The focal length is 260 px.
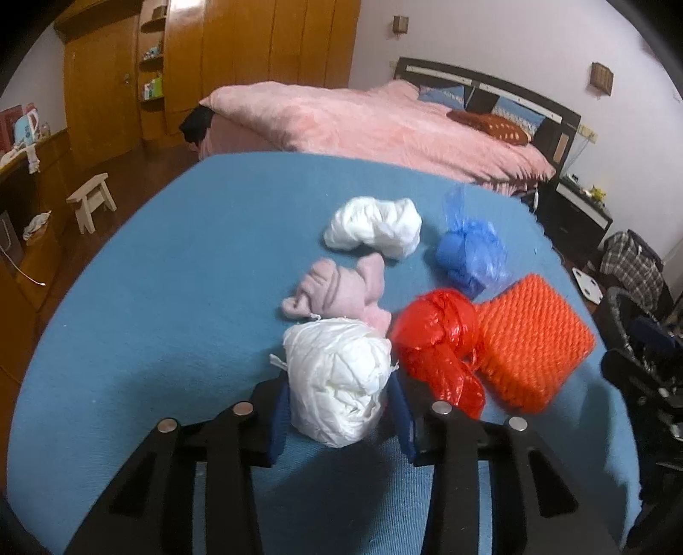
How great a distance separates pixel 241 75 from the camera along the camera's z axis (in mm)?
1894

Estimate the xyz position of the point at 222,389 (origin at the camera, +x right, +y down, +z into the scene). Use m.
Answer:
(-0.066, 0.054, 0.126)

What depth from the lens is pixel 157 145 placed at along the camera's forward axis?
194.9 centimetres

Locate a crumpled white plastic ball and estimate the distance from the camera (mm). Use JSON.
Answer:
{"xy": [337, 363], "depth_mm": 91}

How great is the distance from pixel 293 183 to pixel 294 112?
35.0 centimetres

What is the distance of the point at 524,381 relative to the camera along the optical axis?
125 mm

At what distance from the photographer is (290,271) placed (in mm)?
196

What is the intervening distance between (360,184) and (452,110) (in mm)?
1576

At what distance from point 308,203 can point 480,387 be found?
242 millimetres

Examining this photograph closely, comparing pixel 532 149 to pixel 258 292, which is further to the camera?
pixel 532 149

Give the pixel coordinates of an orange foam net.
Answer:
(529, 337)

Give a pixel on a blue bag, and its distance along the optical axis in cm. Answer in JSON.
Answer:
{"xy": [473, 252], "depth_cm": 18.1}

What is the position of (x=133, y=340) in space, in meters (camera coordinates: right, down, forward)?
(-0.142, 0.034, 0.135)

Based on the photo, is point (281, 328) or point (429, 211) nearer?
point (281, 328)

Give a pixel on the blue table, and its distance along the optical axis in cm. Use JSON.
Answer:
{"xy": [170, 278], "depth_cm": 17.7}

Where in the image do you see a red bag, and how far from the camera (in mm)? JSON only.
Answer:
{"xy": [435, 337], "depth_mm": 125}

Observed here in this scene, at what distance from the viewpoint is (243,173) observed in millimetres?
319

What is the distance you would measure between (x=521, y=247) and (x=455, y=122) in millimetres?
1404

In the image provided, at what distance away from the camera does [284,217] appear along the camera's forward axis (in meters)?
0.25

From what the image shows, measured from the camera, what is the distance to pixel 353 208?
209 mm

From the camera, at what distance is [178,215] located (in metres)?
0.24

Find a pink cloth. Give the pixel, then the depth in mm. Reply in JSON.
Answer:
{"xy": [337, 290], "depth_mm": 139}

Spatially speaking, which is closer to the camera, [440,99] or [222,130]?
[222,130]
